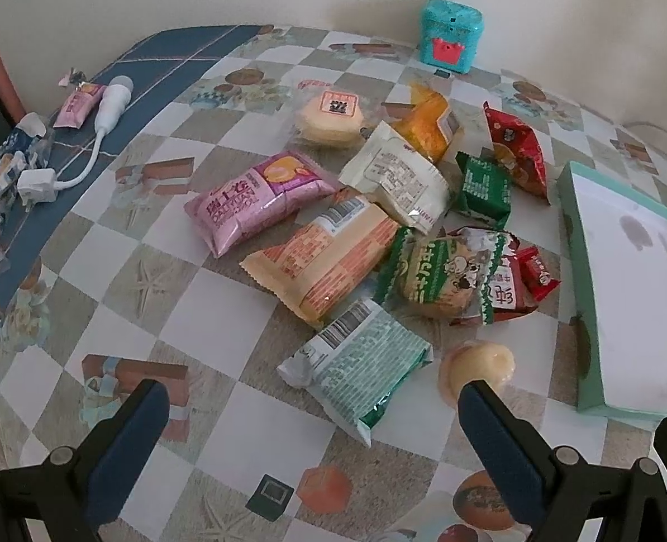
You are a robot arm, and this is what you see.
nearer of the barcode at 346,322 and the pink pillow pack at 256,196 - the barcode
farther from camera (the glossy checked tablecloth at 179,291 vs the spot at pixel 323,517) - the glossy checked tablecloth at 179,291
camera range to the spot at pixel 452,478 - 0.169 m
farther item, the spot at pixel 98,194 vs the spot at pixel 363,239 - the spot at pixel 98,194
depth to the spot at pixel 463,149 - 0.308 m
measured depth of the spot at pixel 467,179 - 0.242 m
